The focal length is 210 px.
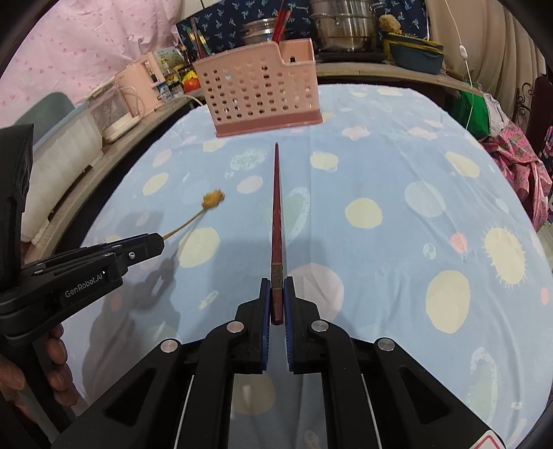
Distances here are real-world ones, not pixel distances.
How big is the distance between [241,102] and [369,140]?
7.96 inches

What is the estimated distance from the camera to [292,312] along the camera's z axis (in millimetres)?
86

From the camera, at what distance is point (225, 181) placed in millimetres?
250

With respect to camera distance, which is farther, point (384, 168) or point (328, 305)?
point (384, 168)

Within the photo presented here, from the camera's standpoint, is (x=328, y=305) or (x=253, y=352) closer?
(x=253, y=352)

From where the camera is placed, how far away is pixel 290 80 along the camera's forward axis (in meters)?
0.258

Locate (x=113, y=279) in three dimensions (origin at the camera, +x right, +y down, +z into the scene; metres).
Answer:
(-0.076, 0.022, 0.076)

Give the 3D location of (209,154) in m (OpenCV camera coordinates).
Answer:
(-0.106, -0.121, 0.305)

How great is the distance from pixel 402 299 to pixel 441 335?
0.042 metres

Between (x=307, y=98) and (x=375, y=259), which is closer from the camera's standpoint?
(x=375, y=259)

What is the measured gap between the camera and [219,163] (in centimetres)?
28.2

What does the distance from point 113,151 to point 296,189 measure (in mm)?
521

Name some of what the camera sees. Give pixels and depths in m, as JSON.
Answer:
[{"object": "pink perforated utensil holder", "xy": [259, 93], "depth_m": 0.275}, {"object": "spoon", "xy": [207, 204], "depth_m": 0.226}]

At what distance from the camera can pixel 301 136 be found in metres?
0.281

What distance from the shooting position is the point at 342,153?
0.780ft

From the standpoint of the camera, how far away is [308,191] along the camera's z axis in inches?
8.22

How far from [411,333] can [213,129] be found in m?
0.431

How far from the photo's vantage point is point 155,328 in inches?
5.87
